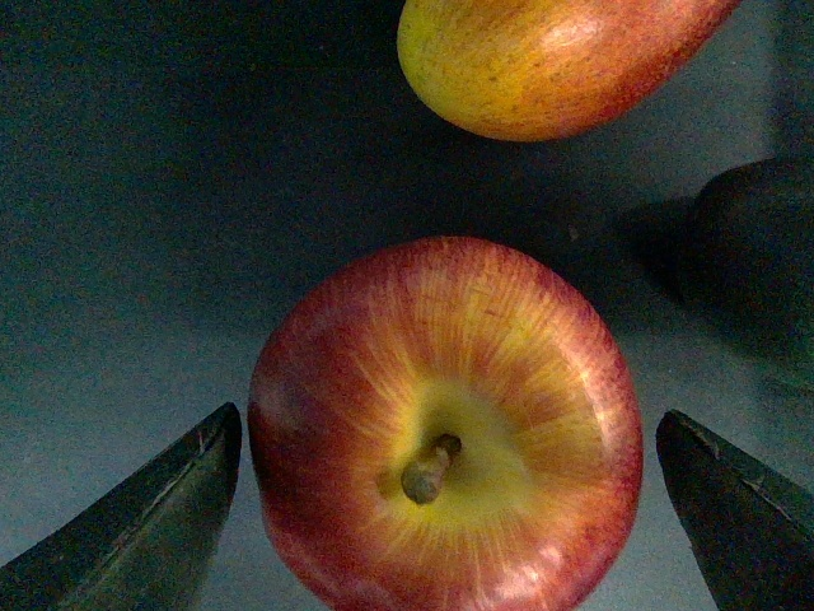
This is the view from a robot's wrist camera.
End effector frame, image vertical: up or down toward the round red apple?
1) up
2) down
Answer:
1)
Sideways adjustment for the round red apple?
Answer:
2 mm left
